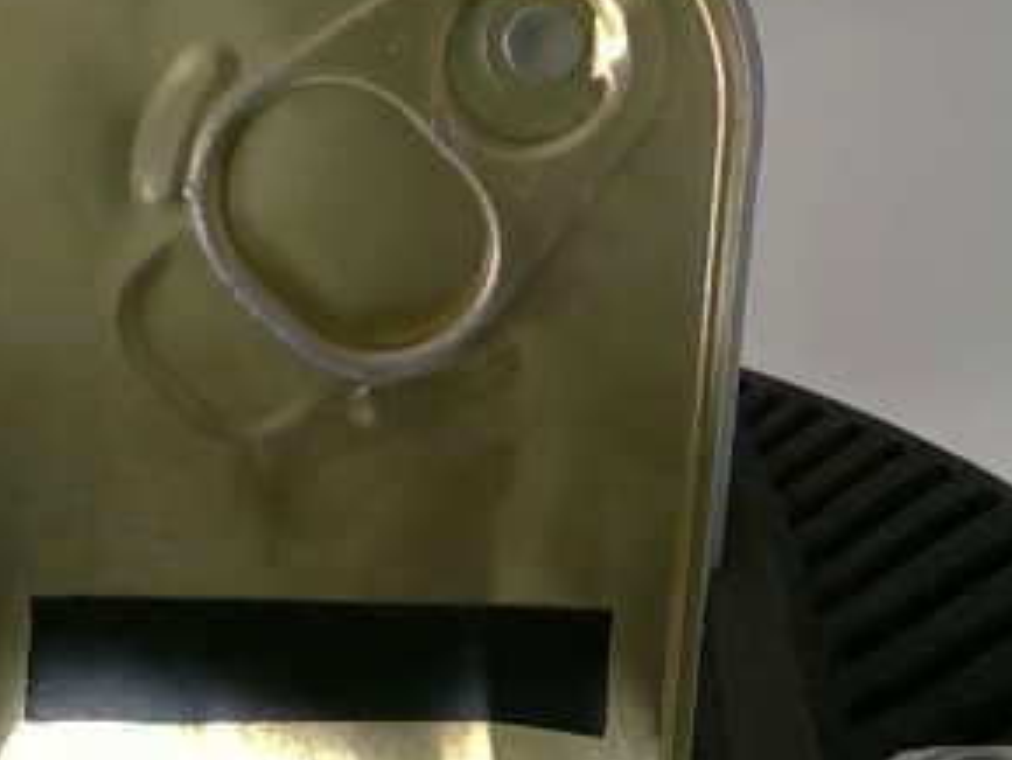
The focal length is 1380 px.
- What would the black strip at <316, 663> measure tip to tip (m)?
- 0.039 metres
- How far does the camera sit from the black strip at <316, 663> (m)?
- 0.092 metres
